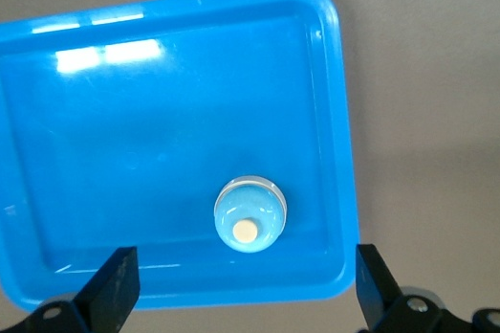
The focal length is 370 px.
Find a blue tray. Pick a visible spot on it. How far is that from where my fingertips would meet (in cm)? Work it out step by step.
Where the fingertips would meet: at (246, 252), depth ≈ 16.4 cm
Blue tray: at (112, 120), depth ≈ 33.0 cm
Ahead = object depth − fingertip depth = 33.0 − 16.4 = 16.6 cm
Right of the fingertips ≈ -13.1 cm
Down from the fingertips ≈ -5.7 cm
Distance = √(ahead² + right² + down²) = √(16.6² + (-13.1)² + (-5.7)²) = 21.9 cm
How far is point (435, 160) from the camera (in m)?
0.316
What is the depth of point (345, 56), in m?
0.306
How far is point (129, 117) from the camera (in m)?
0.328
